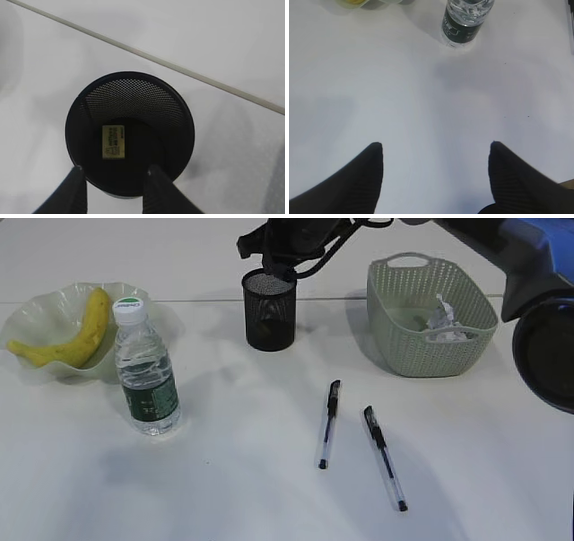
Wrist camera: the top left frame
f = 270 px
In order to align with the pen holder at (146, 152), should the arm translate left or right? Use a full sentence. To center on the pen holder at (146, 152), the arm must translate right.
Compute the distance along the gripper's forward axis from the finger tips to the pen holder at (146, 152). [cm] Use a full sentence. The gripper's remaining advance to be level with the pen holder at (146, 152) is 13.0cm.
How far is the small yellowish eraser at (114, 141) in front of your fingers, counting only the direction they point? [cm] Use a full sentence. Along where the gripper points, the separation between its tips and the small yellowish eraser at (114, 141) is 12.9cm.
